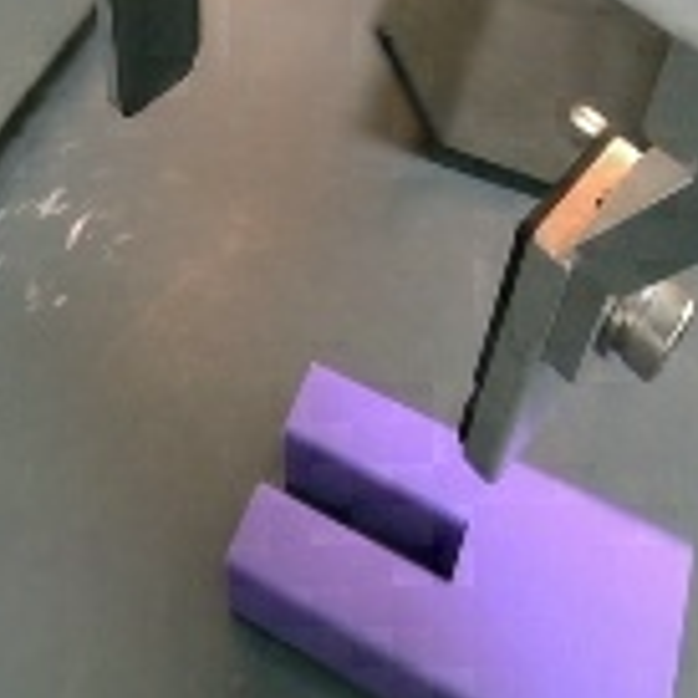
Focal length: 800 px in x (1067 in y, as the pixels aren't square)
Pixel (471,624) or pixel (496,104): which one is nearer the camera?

Pixel (471,624)

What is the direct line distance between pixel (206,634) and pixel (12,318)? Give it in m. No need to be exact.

0.11m

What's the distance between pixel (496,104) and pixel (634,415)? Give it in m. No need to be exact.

0.10m

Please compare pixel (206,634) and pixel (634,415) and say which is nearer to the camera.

Pixel (206,634)

